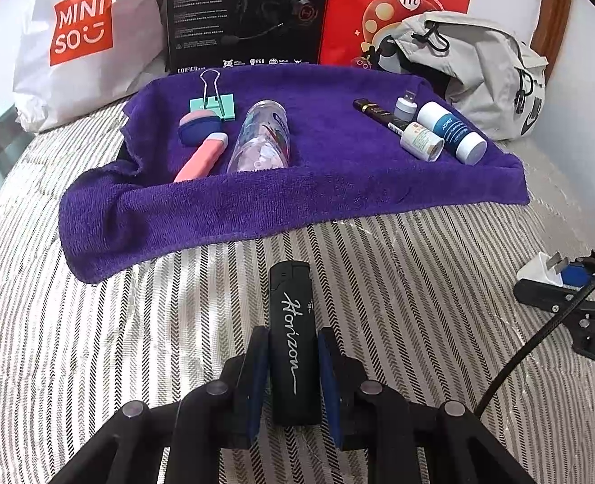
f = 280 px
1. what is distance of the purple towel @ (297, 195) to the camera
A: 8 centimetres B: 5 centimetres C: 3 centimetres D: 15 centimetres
D
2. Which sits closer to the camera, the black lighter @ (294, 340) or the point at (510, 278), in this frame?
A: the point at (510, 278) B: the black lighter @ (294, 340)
B
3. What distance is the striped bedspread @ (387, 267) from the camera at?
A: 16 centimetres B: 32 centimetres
A
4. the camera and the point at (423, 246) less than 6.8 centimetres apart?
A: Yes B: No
B
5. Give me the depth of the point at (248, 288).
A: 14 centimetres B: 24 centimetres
A
